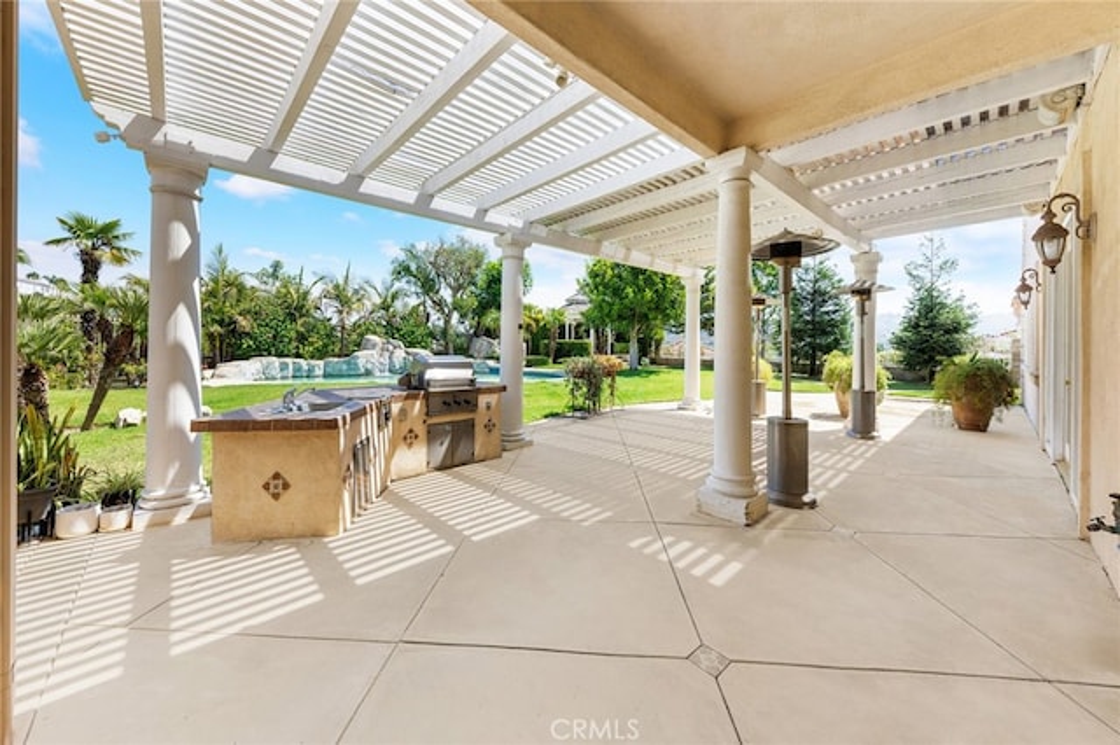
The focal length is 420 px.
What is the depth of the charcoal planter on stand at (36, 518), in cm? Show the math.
Edges: (28, 488), (28, 541)
True size ~ 34.4 cm
Apparent size = 541 - 488 = 53 px
Depth = focal length * true size / apparent size = 420 * 34.4 / 53 = 272.6 cm
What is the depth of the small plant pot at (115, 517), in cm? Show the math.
Edges: (98, 518), (131, 518)
True size ~ 23.2 cm
Apparent size = 131 - 98 = 33 px
Depth = focal length * true size / apparent size = 420 * 23.2 / 33 = 295.3 cm
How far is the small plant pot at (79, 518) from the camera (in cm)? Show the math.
Edges: (54, 520), (99, 520)
True size ~ 30.9 cm
Apparent size = 99 - 54 = 45 px
Depth = focal length * true size / apparent size = 420 * 30.9 / 45 = 288.4 cm
